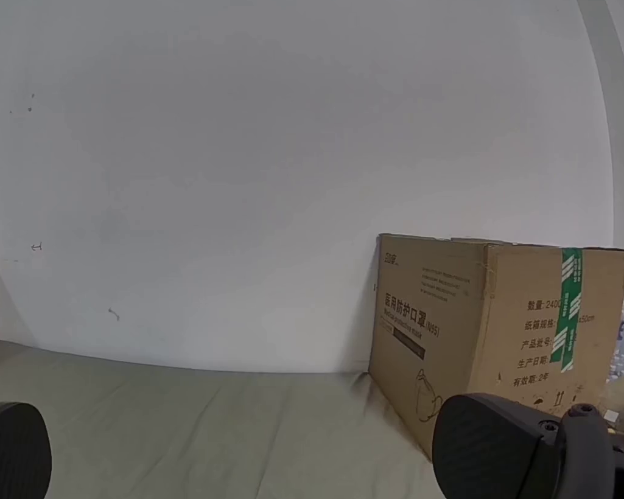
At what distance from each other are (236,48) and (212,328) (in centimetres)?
100.8

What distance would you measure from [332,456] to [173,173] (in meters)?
0.973

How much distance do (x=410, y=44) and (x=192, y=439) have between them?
4.950 ft

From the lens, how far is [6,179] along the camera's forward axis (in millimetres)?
951

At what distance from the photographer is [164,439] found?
677 millimetres

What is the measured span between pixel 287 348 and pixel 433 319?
567 millimetres

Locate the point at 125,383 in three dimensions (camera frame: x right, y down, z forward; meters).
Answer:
(-0.554, 0.424, 0.904)

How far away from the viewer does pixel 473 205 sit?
1285 millimetres

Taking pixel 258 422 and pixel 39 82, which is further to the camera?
pixel 39 82

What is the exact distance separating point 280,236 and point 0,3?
1717 millimetres

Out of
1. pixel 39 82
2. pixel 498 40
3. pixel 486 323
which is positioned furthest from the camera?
pixel 498 40

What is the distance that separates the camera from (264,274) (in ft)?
3.804

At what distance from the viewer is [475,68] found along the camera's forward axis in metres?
1.258

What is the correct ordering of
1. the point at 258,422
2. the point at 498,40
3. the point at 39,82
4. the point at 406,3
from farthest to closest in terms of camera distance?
the point at 498,40 > the point at 406,3 > the point at 39,82 > the point at 258,422

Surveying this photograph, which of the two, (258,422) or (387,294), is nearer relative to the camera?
(258,422)

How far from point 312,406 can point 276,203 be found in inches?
25.80

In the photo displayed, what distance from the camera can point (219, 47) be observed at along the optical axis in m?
1.079

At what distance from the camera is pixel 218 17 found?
106.8 cm

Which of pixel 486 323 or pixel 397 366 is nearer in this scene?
pixel 486 323

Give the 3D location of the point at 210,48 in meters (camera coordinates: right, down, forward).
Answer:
(-0.341, -0.730, 1.073)

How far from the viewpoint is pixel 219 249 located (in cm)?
112.7

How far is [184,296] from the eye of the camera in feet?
3.658

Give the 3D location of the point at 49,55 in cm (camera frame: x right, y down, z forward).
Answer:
(-100.7, -77.6, 94.5)
